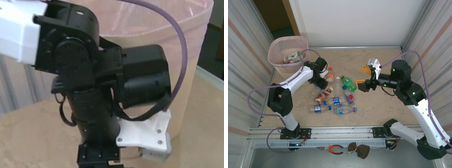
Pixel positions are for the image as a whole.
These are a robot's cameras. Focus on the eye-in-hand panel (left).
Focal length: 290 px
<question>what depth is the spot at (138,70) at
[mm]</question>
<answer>Looks like 327 mm.</answer>
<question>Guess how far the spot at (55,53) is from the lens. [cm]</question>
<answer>It's 29.2 cm away.</answer>
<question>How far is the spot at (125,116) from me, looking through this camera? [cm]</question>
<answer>Close to 36.8 cm.</answer>
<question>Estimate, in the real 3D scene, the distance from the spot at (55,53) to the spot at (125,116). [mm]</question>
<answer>roughly 129 mm</answer>
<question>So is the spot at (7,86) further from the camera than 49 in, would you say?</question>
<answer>No</answer>
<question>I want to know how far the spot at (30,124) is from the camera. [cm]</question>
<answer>73.1 cm, roughly.</answer>
